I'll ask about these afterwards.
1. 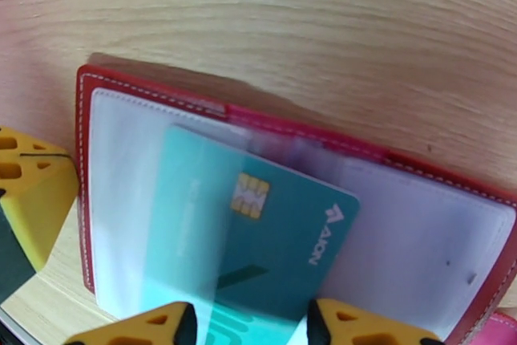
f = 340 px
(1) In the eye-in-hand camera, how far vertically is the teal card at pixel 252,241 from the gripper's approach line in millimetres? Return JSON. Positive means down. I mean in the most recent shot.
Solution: {"down_mm": -23}
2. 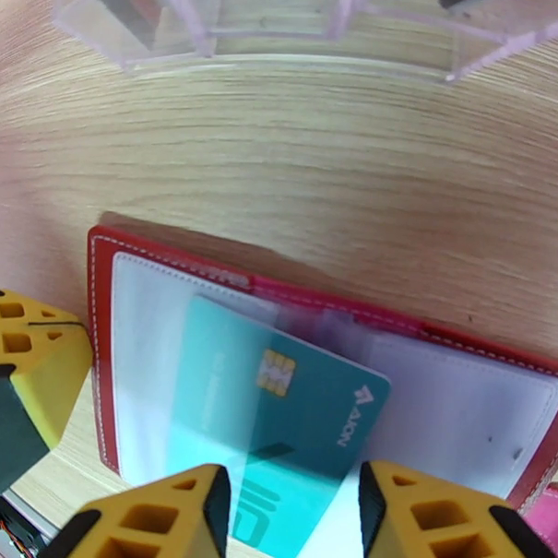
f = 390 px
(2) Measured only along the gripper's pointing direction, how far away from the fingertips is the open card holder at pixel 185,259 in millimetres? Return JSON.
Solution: {"answer_mm": 35}
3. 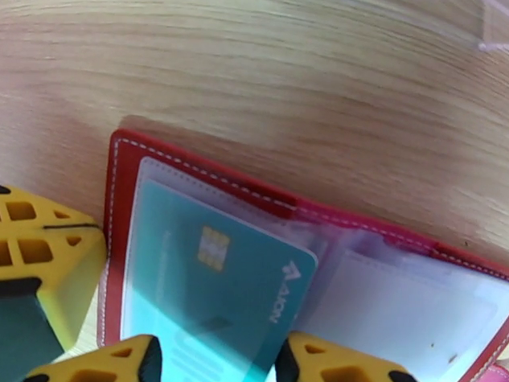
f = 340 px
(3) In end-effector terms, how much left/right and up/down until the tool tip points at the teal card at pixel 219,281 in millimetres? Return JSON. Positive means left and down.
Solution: {"left_mm": 1, "down_mm": -18}
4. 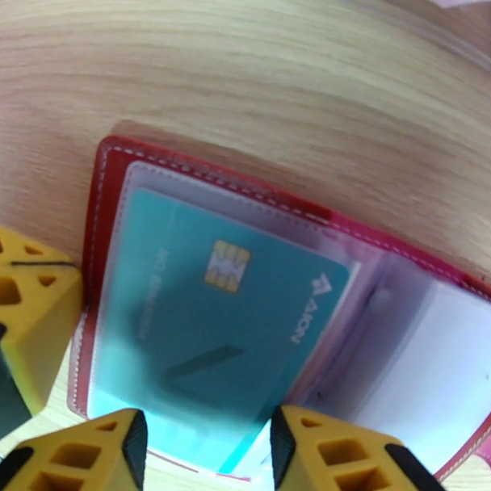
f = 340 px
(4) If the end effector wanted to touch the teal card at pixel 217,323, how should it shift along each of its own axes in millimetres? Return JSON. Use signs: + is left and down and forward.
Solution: {"left_mm": -1, "down_mm": -32, "forward_mm": 8}
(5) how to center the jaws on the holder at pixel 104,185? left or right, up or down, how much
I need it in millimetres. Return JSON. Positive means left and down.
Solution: {"left_mm": 28, "down_mm": -62}
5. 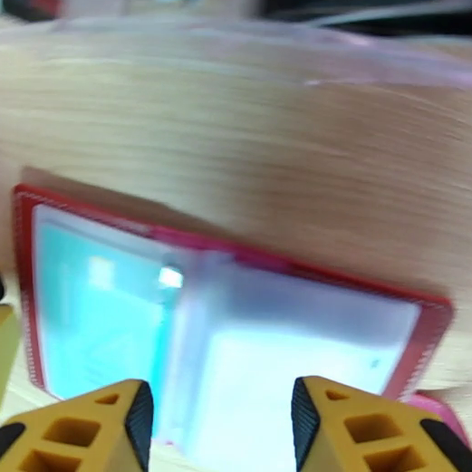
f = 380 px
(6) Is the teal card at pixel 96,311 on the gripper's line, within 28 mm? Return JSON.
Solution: {"answer": false}
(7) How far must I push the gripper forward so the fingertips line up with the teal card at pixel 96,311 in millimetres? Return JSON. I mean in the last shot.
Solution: {"answer_mm": 40}
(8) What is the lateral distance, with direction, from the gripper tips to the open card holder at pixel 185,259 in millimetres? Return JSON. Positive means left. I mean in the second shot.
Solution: {"left_mm": 30}
